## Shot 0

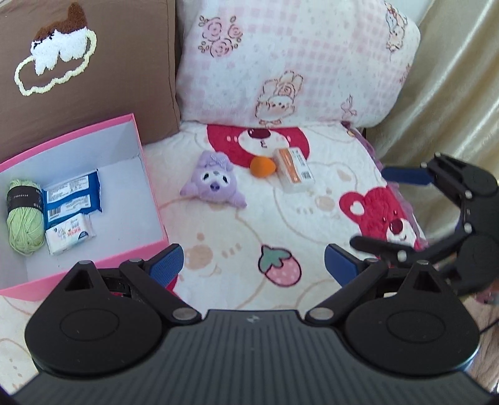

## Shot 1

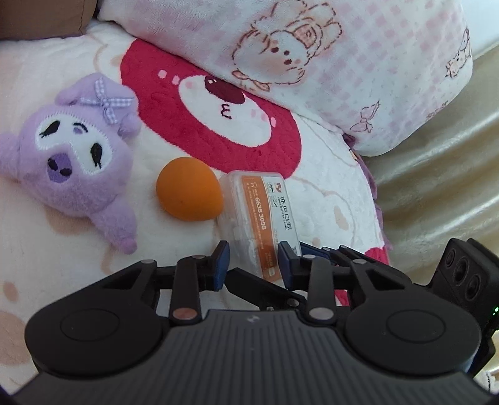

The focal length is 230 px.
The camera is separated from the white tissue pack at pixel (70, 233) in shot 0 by 278 mm.
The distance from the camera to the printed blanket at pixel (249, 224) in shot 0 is 391 mm.
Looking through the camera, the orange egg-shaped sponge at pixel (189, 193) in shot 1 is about 140 mm away.
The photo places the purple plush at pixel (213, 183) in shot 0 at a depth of 371 mm.
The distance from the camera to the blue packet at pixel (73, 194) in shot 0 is 305 mm.
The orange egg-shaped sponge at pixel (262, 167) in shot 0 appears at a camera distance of 417 mm.
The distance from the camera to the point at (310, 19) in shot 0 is 323 mm.
